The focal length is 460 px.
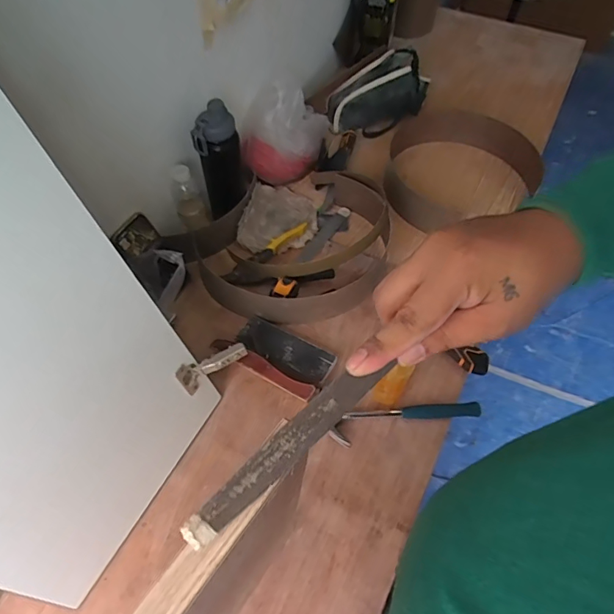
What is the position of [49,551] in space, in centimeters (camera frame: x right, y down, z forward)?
(-31.2, 29.6, 54.1)

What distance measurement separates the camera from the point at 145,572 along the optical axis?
24.66 inches

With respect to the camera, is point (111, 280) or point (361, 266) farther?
point (361, 266)

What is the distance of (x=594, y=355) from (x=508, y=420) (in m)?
0.388

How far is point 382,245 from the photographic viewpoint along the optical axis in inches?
37.19

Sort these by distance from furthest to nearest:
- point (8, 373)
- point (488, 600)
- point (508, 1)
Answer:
1. point (508, 1)
2. point (8, 373)
3. point (488, 600)

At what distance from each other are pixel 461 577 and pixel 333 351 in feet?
1.827

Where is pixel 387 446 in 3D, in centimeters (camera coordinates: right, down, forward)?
(12.5, 21.8, 71.2)

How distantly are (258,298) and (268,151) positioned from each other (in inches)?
14.66

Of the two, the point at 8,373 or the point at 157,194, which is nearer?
the point at 8,373

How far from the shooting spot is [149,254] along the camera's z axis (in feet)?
2.585

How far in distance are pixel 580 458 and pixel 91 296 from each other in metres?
0.494

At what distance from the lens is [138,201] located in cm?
88.1

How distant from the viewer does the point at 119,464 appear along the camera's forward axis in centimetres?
62.7

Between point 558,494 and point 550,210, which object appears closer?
point 558,494

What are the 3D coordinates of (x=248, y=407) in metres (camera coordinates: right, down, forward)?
(-0.098, 0.167, 0.757)

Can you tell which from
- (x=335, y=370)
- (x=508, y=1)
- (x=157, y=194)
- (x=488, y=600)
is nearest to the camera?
(x=488, y=600)

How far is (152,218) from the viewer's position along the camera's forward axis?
0.899m

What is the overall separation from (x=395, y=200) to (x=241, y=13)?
0.463 metres

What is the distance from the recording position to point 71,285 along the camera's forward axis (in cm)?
51.0

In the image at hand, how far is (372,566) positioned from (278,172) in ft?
2.576

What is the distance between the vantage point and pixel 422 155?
3.568 feet

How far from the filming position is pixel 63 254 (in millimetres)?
493
